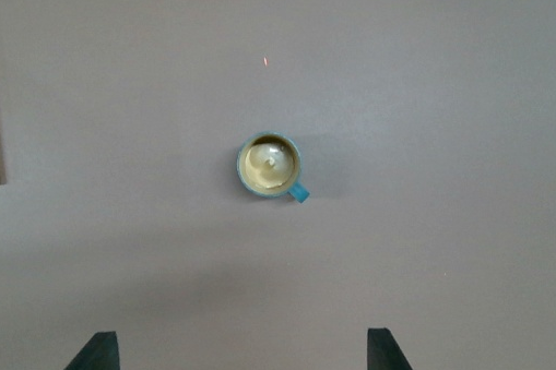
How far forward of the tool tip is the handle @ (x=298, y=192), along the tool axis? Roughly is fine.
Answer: 45 centimetres
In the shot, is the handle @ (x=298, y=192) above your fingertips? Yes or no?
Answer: Yes
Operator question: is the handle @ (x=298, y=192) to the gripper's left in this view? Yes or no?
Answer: No
